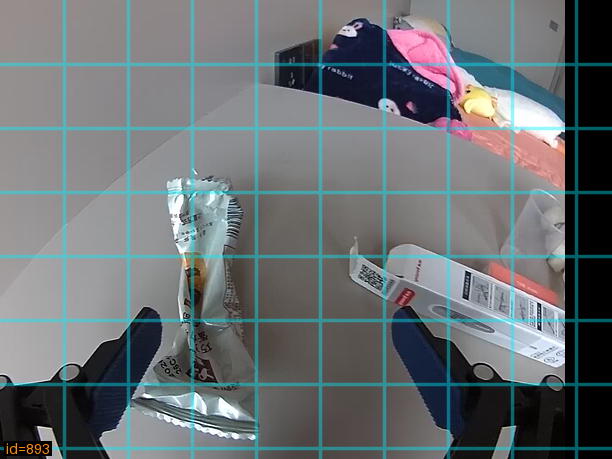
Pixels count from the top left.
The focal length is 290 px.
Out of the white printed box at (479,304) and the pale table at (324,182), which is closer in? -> the white printed box
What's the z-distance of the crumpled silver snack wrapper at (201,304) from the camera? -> 128 mm
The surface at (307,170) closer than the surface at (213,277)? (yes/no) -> no
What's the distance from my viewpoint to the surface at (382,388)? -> 121 mm
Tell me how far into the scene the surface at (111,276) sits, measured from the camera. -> 160 mm
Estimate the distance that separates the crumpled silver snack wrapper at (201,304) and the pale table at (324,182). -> 139 mm
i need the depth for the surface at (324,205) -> 206 mm
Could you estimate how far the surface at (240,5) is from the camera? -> 267 mm
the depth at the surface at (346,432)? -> 107 mm
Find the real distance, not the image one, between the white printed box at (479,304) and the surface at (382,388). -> 66 mm
